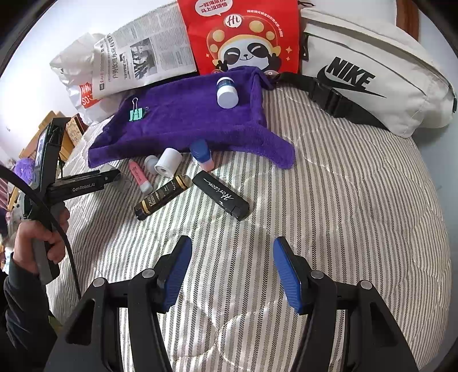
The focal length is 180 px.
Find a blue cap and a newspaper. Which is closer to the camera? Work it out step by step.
Blue cap: pixel (199, 149), depth: about 20.0 cm
Newspaper: pixel (143, 58), depth: about 28.9 cm
Compare the depths: 20.0 < 28.9
Answer: blue cap
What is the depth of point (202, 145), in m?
0.201
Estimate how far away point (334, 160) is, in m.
0.202
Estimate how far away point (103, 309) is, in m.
0.045
